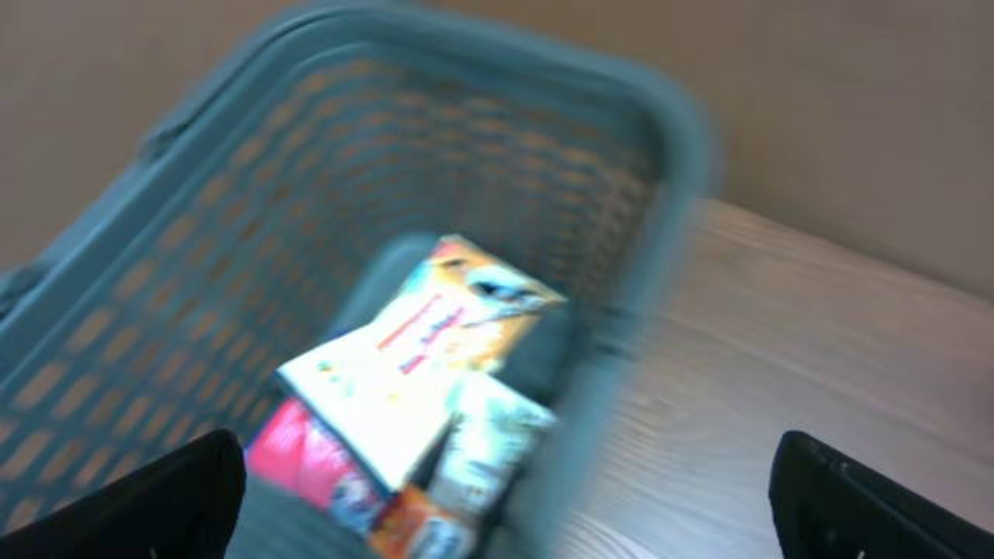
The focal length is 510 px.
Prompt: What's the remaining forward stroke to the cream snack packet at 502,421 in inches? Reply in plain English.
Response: It's 10.2 inches.

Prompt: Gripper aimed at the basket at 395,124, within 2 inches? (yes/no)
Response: no

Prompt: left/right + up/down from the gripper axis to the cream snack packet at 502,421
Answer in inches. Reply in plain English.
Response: You'd move 0.1 inches right and 8.8 inches down.

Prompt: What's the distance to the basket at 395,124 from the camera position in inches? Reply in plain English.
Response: The basket at 395,124 sits about 15.9 inches away.

